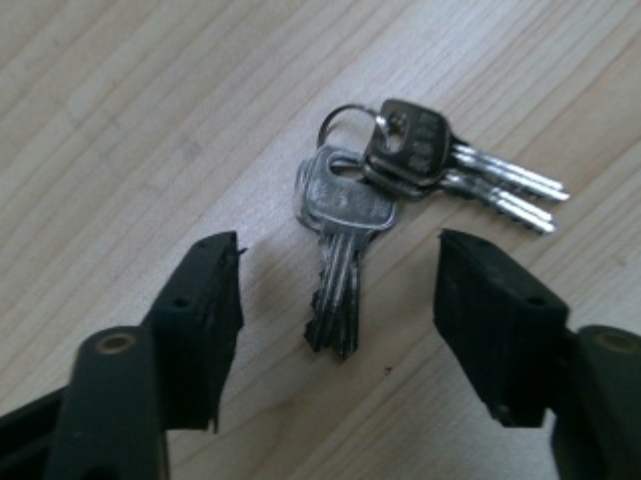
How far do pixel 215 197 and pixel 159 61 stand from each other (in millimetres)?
43

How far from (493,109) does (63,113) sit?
0.392 ft

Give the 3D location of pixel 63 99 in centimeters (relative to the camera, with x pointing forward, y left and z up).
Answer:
(12.0, 7.5, 4.1)

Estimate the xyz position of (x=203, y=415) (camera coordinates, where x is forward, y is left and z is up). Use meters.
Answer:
(0.071, 0.020, -0.029)

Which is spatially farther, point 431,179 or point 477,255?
point 431,179

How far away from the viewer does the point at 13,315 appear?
119 mm

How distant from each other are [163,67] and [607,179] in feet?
0.400

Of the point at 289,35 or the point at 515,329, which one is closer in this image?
the point at 515,329

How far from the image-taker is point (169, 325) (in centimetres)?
6.7

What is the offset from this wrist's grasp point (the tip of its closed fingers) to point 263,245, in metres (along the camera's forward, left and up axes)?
(0.004, 0.019, 0.005)

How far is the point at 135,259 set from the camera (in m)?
0.118

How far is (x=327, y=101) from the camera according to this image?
0.117 metres

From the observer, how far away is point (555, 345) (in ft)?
0.229

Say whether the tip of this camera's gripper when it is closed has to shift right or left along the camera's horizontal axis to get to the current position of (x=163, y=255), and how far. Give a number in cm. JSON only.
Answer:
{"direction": "left", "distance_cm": 4.7}

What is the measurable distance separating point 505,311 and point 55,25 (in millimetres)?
140

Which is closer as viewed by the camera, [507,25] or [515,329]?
[515,329]

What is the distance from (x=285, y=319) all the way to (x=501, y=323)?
59 mm

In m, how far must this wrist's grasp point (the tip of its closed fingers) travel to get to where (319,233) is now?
0.009

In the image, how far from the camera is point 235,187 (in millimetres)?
117

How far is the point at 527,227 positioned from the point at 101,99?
12.1cm

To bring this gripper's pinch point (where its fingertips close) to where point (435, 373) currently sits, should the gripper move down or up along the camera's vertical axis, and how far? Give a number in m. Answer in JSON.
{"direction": "down", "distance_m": 0.028}

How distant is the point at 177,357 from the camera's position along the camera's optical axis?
6.8 centimetres

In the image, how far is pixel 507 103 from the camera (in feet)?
0.378

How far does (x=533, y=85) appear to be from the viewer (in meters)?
0.115

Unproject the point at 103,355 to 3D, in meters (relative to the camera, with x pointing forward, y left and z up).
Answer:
(0.061, 0.032, -0.017)
